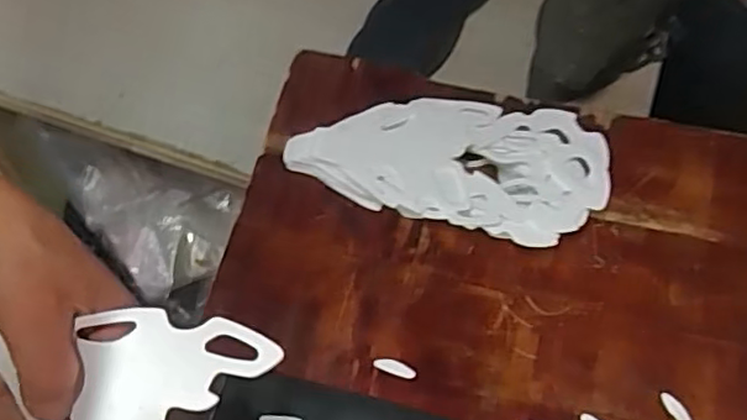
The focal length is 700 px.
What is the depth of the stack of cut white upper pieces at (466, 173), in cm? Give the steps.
Endpoints: (282, 152), (611, 185)
Real span ~ 27.9 cm
Span in the image = sqrt((611 - 282)**2 + (185 - 152)**2) = 331 px
Distance from the camera = focal length * real span / span in the image = 700 * 27.9 / 331 = 59.0 cm
